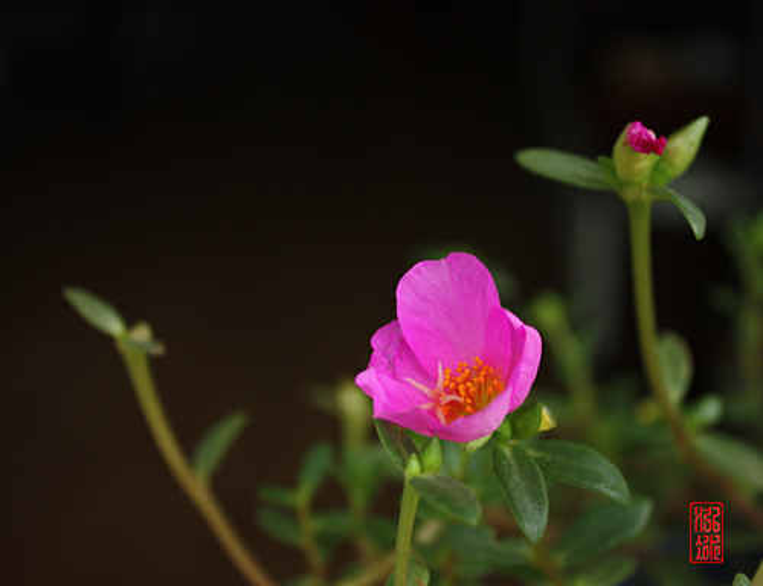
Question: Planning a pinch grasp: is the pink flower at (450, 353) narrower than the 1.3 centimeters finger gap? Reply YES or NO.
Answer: NO

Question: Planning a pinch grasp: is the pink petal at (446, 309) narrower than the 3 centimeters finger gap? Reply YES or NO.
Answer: YES

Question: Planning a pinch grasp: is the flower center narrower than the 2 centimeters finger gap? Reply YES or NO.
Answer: YES

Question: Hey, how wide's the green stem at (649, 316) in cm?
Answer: approximately 0.3 centimeters

